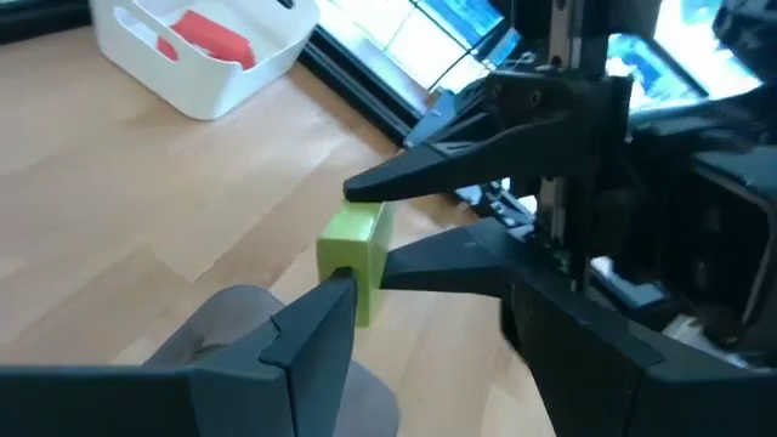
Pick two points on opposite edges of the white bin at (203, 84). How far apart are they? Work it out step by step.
Real size ~ 17.9 cm
Opposite edges: (111, 60), (294, 60)
Size in the image = 294 - 111 = 183 px
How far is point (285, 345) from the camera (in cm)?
6.5
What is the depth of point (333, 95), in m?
0.536
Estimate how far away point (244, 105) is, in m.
0.433
